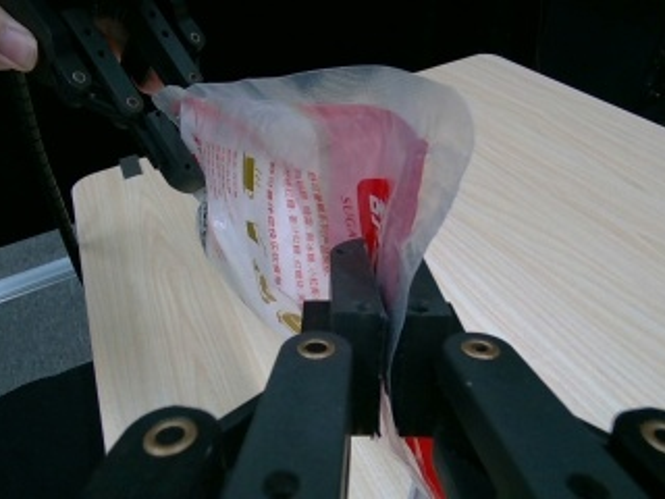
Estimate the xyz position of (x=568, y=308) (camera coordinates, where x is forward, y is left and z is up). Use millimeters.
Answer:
(326, -171, -43)

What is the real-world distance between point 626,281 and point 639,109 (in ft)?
4.551

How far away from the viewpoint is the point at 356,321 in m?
0.080

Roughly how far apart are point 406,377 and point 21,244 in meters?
1.606

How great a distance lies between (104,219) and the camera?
1.473ft

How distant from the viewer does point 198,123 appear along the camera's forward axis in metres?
0.194

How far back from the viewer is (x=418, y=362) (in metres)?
0.080

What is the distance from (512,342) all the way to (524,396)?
27.0 cm

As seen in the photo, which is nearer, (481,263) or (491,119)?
(481,263)

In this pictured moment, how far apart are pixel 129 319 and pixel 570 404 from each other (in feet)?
1.039

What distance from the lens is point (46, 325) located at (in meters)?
1.151

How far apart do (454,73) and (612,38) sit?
1.028 metres

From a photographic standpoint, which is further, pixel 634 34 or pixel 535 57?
pixel 535 57

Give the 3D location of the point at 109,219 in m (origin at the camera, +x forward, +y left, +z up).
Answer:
(0.448, 0.223, 0.030)

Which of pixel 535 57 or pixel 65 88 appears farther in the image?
pixel 535 57

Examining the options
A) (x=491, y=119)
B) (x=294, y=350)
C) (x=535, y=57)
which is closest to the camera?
(x=294, y=350)

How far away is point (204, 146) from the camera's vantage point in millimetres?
195

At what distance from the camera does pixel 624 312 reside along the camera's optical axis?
319mm

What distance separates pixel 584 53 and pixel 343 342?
162.9cm

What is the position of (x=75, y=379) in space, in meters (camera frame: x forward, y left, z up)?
(0.409, 0.234, -0.119)

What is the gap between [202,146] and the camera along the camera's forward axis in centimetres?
19.7

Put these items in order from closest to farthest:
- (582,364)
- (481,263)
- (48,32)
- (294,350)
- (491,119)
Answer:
(294,350), (48,32), (582,364), (481,263), (491,119)

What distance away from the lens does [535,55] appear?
1.436 m
